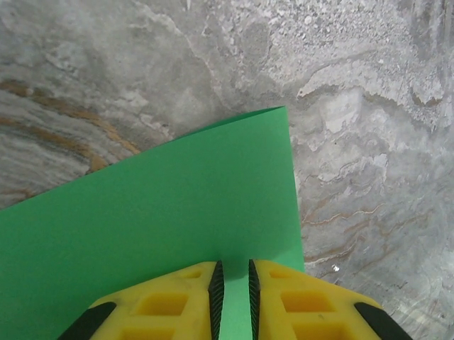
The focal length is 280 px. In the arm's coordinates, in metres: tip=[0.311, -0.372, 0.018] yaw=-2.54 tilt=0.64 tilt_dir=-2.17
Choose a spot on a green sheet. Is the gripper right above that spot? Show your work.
Green sheet: at (207, 196)
Going straight down, the gripper lands at: (228, 270)
Offset right in the image ≈ -0.008 m
Offset up in the image ≈ 0.029 m
Image right, in the arm's axes = (cos(yaw), sin(yaw)) = (cos(-2.54), sin(-2.54)) = (-0.824, -0.566)
Image up, in the arm's axes = (-sin(yaw), cos(yaw)) = (0.566, -0.824)
Move = offset right × image right + offset up × image up = -0.008 × (-0.824, -0.566) + 0.029 × (0.566, -0.824) = (0.023, -0.019) m
New position = tip + move = (0.311, -0.372) + (0.023, -0.019) = (0.334, -0.391) m
Distance to move = √(0.023² + (-0.019)²) = 0.030 m
Lined up (within 0.02 m)? 0.030 ≥ 0.02, so no
